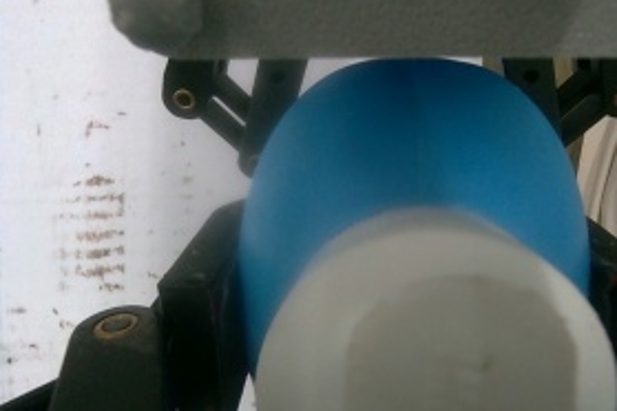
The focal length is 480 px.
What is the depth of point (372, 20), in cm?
6.6
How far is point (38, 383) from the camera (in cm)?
29.6
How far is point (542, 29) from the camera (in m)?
0.067
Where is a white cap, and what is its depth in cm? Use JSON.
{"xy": [436, 359], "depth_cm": 5.6}
